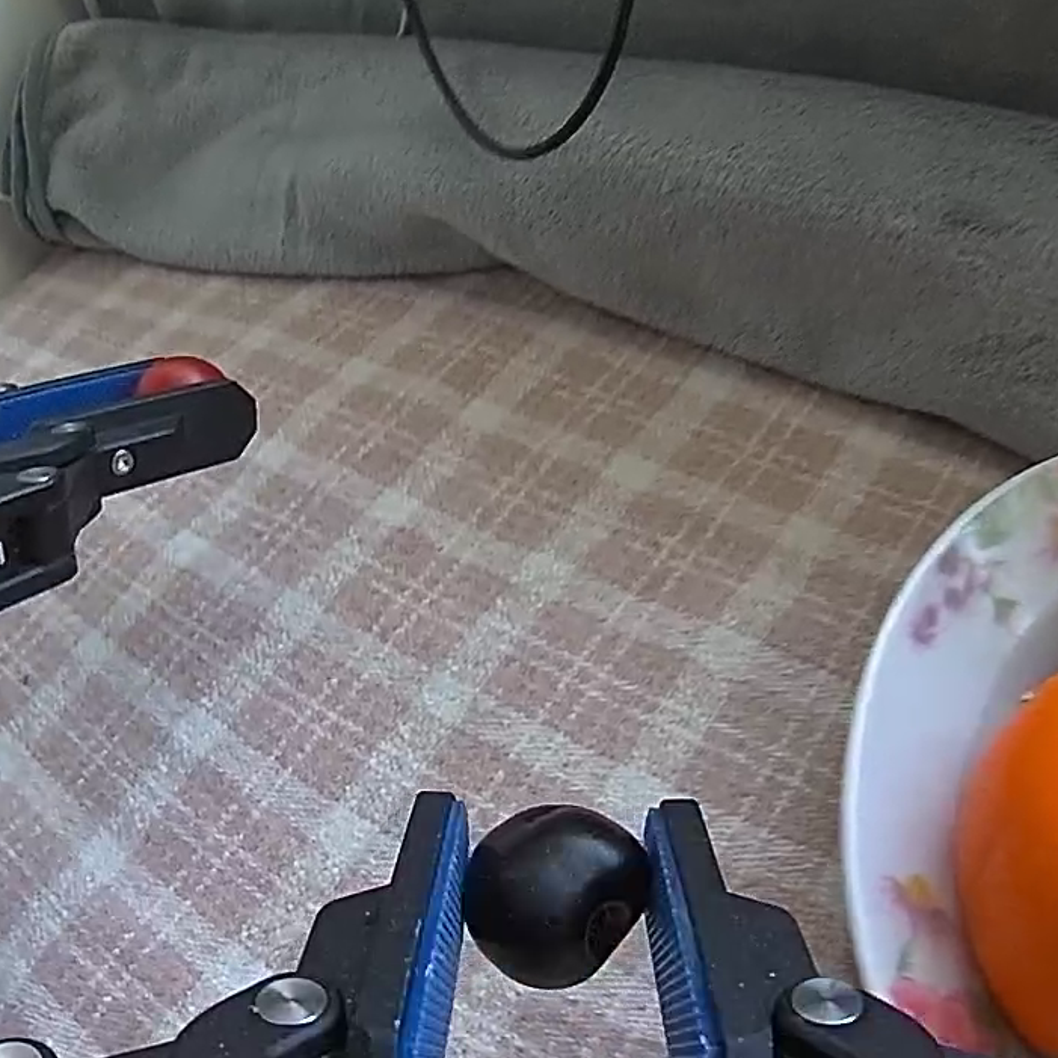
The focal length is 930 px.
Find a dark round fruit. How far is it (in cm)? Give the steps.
Location: (556, 898)
Edges: (493, 967), (608, 817)
Span in the image = √((608 − 493)² + (967 − 817)²) = 189 px
Real span ≈ 2.4 cm
Distance = focal length × real span / span in the image = 930 × 2.4 / 189 = 11.8 cm
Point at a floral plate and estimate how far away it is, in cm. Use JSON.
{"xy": [1039, 544], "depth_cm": 17.5}
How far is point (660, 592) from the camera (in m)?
0.217
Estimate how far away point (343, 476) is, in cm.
25.6
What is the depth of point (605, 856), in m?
0.112
